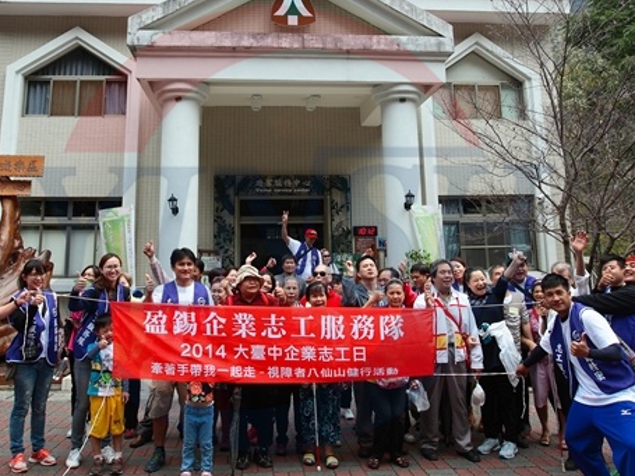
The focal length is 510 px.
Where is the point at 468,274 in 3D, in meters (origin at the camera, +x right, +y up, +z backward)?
(1.49, -0.36, -5.15)

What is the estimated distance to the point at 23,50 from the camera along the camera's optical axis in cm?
1191

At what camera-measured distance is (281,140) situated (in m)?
12.1

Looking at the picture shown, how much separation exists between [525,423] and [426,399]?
1216 millimetres

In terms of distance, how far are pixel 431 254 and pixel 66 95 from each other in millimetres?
9462

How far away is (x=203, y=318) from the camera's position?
4.29 m

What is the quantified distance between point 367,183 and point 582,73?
4872mm

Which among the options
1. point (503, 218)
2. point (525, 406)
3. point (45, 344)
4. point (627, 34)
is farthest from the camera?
point (627, 34)

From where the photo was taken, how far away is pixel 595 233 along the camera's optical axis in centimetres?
801

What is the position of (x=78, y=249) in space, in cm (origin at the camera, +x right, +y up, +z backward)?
(-566, -27, -1171)

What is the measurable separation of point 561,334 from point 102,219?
27.2ft

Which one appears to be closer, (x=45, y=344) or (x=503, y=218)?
(x=45, y=344)

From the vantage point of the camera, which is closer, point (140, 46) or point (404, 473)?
point (404, 473)

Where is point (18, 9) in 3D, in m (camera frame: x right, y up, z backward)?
(-7.15, 5.48, -11.64)

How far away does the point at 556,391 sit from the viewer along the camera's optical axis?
4.55m

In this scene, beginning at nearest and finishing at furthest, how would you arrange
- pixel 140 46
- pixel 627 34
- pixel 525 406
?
pixel 525 406 → pixel 140 46 → pixel 627 34

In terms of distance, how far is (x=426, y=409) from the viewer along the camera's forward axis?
4.60 m

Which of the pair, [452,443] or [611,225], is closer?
[452,443]

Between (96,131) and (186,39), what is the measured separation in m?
4.02

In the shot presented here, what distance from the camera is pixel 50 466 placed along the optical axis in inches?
167

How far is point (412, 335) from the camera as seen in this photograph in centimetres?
454

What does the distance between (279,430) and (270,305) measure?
1123 millimetres

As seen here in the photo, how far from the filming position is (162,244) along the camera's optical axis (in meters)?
9.08
